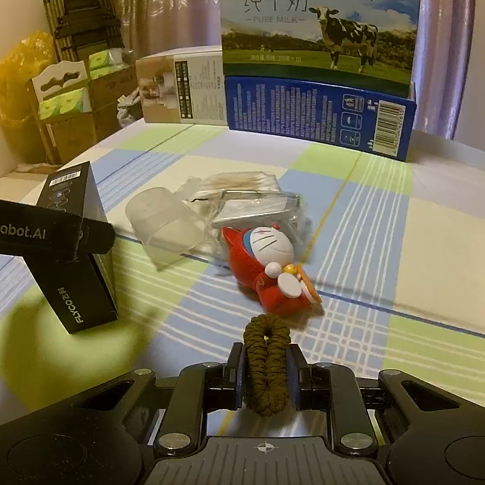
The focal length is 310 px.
<question>Looking at the red cartoon-cat toy, how wide is it?</question>
<answer>0.041 m</answer>
<question>What size is the red cartoon-cat toy along its longest edge?</question>
<answer>0.064 m</answer>
<question>Depth comparison between the cardboard box at (181, 84) and the red cartoon-cat toy: which is farther?</question>
<answer>the cardboard box</answer>
